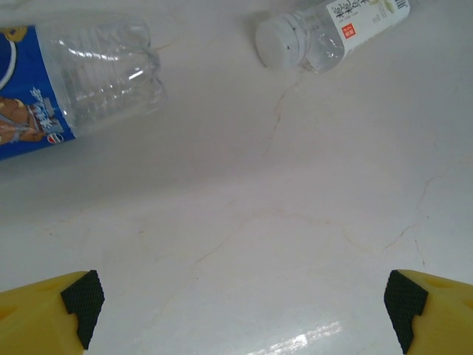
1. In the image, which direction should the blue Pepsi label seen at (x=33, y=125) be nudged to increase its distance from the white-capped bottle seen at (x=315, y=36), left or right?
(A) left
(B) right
A
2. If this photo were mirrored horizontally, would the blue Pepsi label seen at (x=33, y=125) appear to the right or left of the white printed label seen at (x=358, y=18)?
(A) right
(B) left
A
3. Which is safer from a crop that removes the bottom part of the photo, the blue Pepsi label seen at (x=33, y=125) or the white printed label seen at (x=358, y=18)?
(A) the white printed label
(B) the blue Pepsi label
A
